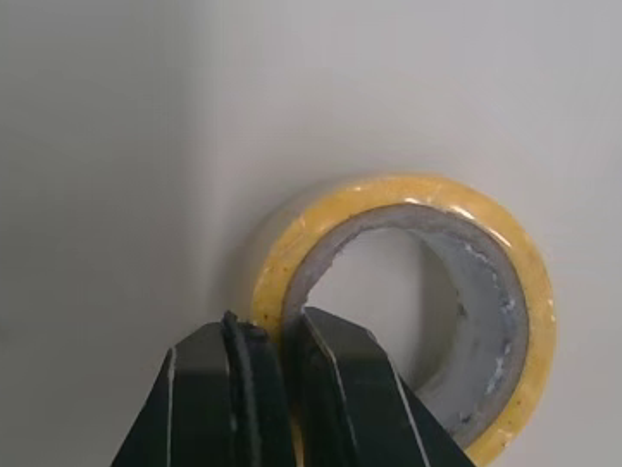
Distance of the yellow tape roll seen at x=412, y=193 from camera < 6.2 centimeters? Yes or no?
no
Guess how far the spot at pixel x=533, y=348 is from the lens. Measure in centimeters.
10 centimeters
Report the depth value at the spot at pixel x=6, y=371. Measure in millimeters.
99 millimeters
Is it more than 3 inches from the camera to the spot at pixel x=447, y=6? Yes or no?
yes
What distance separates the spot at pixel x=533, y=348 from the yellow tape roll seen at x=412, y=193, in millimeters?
30 millimeters
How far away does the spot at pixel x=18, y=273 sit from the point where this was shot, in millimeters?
100 millimeters
